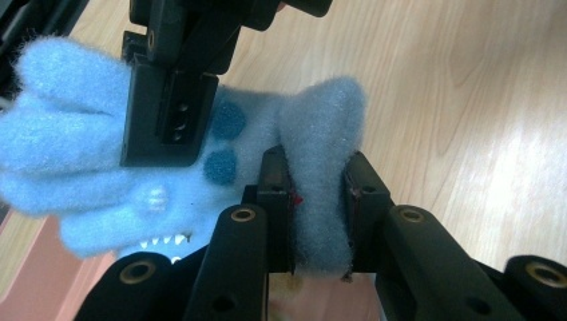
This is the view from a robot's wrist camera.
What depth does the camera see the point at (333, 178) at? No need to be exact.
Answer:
8 cm
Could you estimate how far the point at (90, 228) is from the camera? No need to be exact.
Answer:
11 cm
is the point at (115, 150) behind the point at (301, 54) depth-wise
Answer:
no
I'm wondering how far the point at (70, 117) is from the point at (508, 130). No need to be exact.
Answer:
25 cm
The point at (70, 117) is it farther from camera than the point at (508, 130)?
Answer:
no
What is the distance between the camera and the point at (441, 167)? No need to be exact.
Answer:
21 cm
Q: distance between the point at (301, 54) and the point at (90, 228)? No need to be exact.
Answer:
23 cm
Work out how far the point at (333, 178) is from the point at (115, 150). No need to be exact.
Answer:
7 cm
